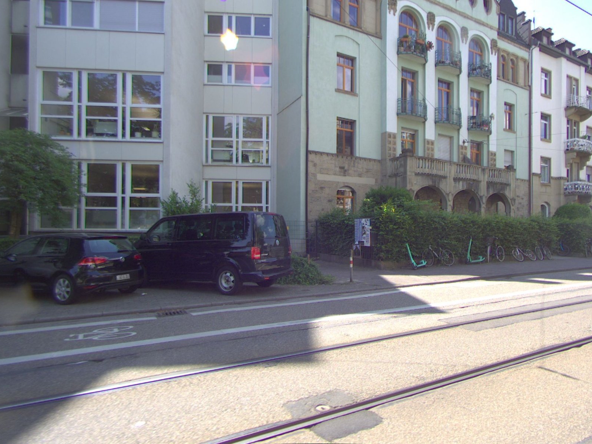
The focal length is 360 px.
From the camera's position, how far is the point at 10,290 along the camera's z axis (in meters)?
9.30

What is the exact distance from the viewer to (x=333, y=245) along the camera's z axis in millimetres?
16459

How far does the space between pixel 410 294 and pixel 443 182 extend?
1414 cm

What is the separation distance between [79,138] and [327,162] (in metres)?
11.3

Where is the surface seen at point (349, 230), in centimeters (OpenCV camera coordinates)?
(231, 34, 1542)

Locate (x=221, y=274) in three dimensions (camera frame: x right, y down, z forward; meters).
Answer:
(-1.76, 1.21, 8.87)

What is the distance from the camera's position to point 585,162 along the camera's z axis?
32389 mm

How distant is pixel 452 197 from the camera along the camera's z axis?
23190 mm

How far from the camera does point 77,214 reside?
52.6 feet

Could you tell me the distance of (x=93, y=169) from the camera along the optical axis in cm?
2004

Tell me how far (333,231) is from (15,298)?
11.3 metres

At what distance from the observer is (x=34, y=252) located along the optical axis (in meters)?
8.34

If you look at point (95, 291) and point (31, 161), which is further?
point (31, 161)

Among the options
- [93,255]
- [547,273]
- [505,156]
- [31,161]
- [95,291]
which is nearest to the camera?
[93,255]

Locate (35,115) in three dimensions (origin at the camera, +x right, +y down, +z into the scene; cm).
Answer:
(-1088, -428, 1609)

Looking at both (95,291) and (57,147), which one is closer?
(95,291)

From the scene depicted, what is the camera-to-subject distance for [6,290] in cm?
929

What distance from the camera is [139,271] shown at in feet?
28.3

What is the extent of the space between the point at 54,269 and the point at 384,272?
9024 millimetres

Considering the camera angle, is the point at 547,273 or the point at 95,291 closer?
the point at 95,291

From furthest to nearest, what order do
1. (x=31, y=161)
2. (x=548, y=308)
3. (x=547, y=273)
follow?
(x=31, y=161) > (x=547, y=273) > (x=548, y=308)

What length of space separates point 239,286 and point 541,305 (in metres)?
6.67

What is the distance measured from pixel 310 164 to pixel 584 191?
25780 millimetres
